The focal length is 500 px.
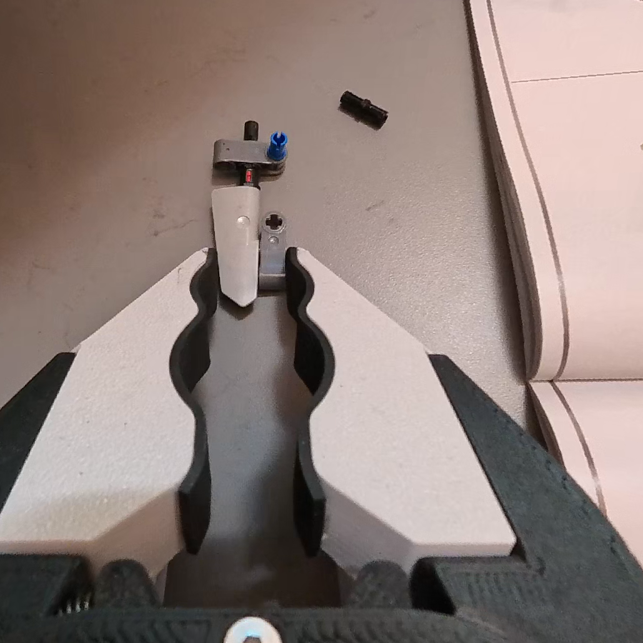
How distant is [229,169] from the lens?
0.162 m

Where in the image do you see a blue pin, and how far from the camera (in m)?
(277, 147), 0.150 m

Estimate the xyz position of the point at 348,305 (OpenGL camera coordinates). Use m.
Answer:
(0.004, 0.004, -0.109)

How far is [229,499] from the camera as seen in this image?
139 millimetres

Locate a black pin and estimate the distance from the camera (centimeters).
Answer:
(362,110), 16.4 centimeters

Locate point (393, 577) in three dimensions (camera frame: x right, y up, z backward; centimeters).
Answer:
(0.8, -3.0, -6.2)

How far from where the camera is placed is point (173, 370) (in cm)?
8.8

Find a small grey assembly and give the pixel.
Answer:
[237, 232]

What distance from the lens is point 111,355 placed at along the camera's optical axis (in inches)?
3.49

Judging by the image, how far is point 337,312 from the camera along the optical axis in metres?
0.107

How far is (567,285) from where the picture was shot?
137 millimetres

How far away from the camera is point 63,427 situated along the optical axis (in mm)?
74

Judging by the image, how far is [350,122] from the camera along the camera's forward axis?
167 mm
